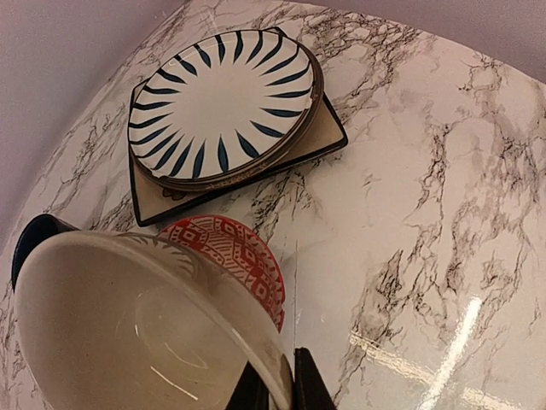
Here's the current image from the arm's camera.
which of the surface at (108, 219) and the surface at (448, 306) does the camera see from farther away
The surface at (108, 219) is further away.
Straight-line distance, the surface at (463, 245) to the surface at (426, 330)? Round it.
Somewhere around 8 cm.
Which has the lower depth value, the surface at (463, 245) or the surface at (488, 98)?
the surface at (463, 245)
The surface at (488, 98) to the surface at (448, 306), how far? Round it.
About 23 cm apart.
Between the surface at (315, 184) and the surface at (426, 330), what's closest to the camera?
Closer: the surface at (426, 330)
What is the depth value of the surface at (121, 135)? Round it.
Around 33 cm.
